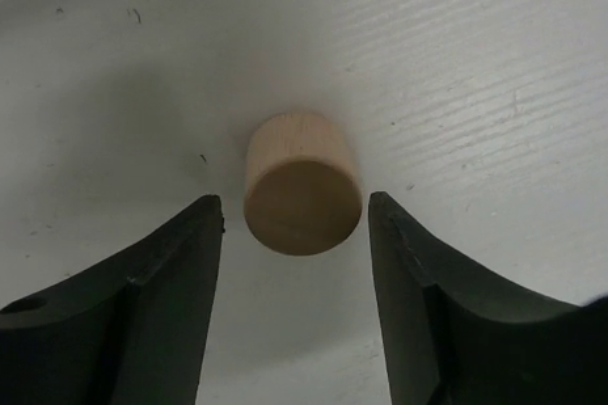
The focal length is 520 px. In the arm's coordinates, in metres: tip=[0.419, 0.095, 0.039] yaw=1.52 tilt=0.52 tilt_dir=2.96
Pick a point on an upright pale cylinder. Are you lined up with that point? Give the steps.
Upright pale cylinder: pixel (302, 182)
Going straight down, the gripper lands at: (295, 204)
Gap right in the picture ≈ 0.001 m
Gap up in the picture ≈ 0.017 m
Picture right, in the arm's axes = (cos(yaw), sin(yaw)) = (cos(1.52), sin(1.52)) = (0.051, 0.999)
Picture up, in the arm's axes = (-sin(yaw), cos(yaw)) = (-0.999, 0.051)
Move = gap right × picture right + gap up × picture up = 0.001 × (0.051, 0.999) + 0.017 × (-0.999, 0.051) = (-0.017, 0.002) m
Goal = tip + move = (0.419, 0.095) + (-0.017, 0.002) = (0.402, 0.097) m
Distance to move = √((-0.017)² + 0.002²) = 0.017 m
Lined up (within 0.02 m)? 0.017 < 0.02, so yes
